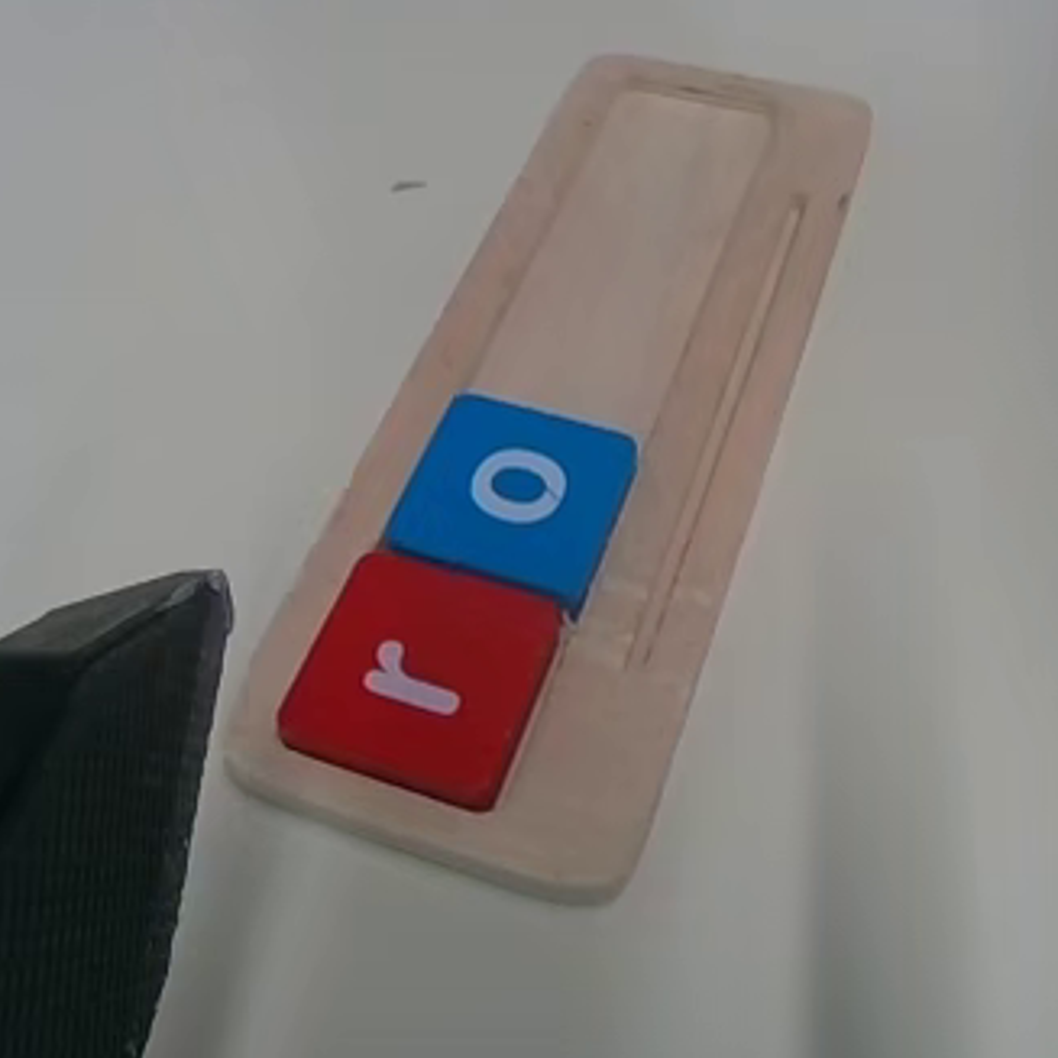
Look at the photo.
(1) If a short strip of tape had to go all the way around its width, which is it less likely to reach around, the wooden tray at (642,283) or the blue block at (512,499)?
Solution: The wooden tray.
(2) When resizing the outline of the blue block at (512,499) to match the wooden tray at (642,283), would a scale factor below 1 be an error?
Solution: Yes.
